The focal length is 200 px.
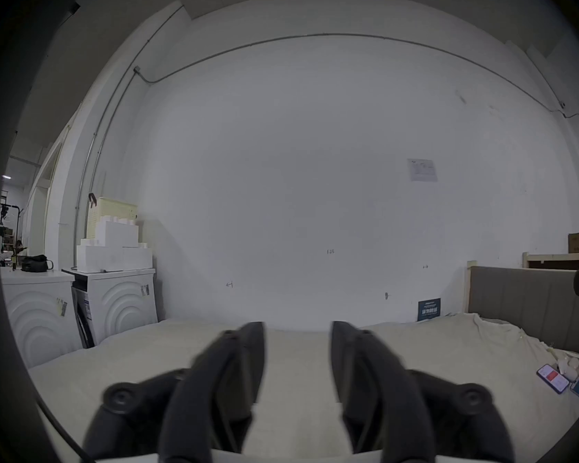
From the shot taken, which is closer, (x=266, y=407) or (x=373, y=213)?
(x=266, y=407)

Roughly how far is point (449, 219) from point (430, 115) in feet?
2.725

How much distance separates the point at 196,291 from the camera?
48.68 inches

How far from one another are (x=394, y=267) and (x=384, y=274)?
71 mm

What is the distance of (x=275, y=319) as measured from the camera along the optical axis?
3.674 feet

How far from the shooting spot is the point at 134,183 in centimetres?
149.0

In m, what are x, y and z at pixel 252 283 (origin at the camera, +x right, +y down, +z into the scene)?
(-0.234, 0.320, 1.174)

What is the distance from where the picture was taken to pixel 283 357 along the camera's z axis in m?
0.712

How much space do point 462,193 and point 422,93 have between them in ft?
2.938

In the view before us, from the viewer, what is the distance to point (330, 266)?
1106 mm

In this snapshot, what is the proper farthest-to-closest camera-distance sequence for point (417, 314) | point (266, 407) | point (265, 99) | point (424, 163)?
point (265, 99) → point (424, 163) → point (417, 314) → point (266, 407)

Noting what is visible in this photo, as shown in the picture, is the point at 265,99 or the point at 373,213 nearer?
the point at 373,213

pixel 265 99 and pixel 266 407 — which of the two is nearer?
pixel 266 407

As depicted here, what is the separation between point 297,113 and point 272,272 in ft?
3.694

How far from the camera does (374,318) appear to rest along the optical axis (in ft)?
3.351

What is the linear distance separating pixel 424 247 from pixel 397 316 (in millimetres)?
461

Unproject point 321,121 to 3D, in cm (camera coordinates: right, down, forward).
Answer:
(21.6, -77.2, 121.7)

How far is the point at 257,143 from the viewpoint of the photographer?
50.38 inches

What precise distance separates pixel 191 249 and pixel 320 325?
3.315 ft

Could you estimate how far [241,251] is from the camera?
47.63 inches

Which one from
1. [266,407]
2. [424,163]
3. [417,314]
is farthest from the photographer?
[424,163]

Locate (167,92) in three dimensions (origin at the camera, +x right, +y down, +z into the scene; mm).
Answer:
(-1419, -1618, 1599)

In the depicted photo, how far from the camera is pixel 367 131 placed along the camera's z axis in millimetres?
1154
